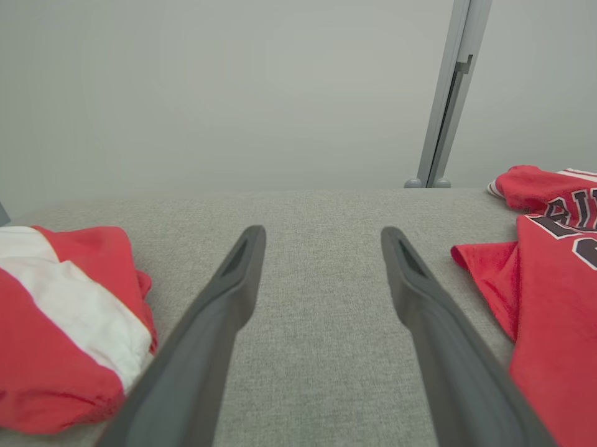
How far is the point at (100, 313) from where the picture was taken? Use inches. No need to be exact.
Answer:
roughly 7 inches
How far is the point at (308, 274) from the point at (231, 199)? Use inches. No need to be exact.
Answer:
roughly 7 inches
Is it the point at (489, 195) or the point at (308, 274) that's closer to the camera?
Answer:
the point at (308, 274)
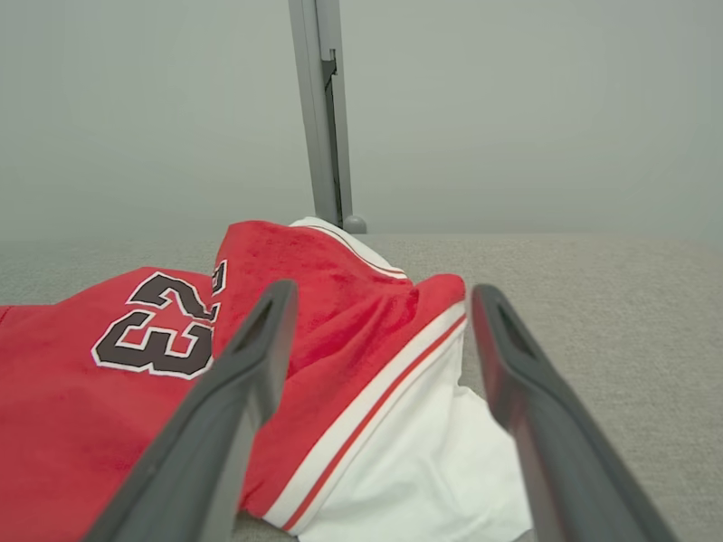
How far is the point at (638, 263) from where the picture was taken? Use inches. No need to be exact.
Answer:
roughly 15 inches
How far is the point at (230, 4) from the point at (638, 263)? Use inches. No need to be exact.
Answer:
roughly 24 inches
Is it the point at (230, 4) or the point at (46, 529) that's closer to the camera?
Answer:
the point at (46, 529)
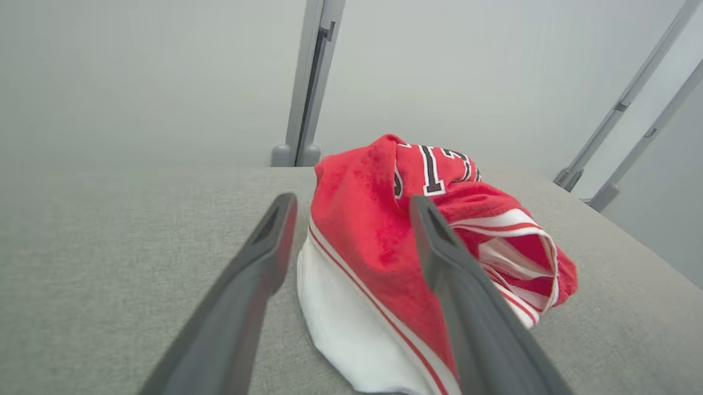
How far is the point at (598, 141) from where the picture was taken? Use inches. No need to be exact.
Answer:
roughly 43 inches
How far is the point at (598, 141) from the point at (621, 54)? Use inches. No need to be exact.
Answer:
roughly 13 inches
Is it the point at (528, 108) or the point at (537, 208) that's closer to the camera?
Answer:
the point at (537, 208)
